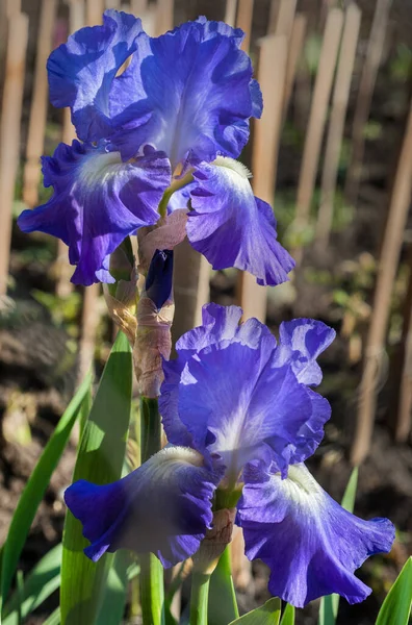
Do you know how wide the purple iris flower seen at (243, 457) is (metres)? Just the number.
0.123

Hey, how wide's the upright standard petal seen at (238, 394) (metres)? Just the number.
0.064

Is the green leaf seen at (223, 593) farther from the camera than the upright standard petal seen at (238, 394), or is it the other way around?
green leaf

